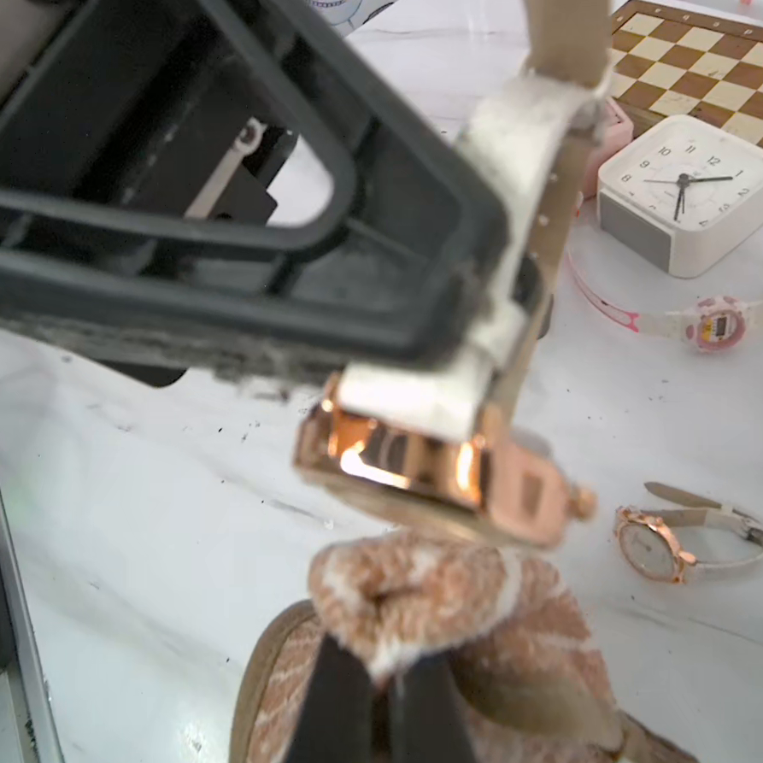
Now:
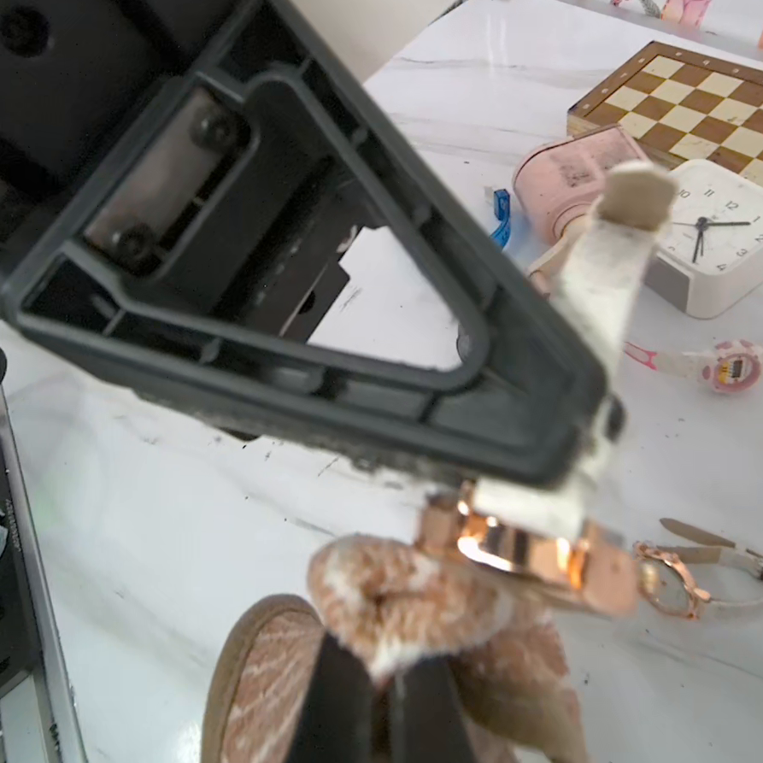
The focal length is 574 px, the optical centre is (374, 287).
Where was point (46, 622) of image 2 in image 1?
[20, 617]
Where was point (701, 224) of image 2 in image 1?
[682, 181]
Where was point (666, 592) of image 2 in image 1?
[650, 557]
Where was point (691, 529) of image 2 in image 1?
[676, 492]
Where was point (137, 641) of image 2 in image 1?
[113, 632]
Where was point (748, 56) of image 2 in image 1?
[730, 11]
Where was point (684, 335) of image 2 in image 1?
[667, 295]
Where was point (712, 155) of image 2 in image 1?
[692, 110]
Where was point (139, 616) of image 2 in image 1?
[115, 606]
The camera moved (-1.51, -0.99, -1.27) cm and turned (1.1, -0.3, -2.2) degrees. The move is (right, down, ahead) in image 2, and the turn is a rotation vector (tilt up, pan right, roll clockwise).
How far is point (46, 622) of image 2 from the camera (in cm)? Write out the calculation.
Match in image 1: (20, 617)
Lens distortion: small, but non-square pixels can throw off triangulation
Depth by eye ≈ 36.5 cm
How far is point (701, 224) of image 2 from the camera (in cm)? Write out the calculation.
Match in image 1: (682, 181)
Lens distortion: small, but non-square pixels can throw off triangulation
Depth by eye ≈ 38.8 cm
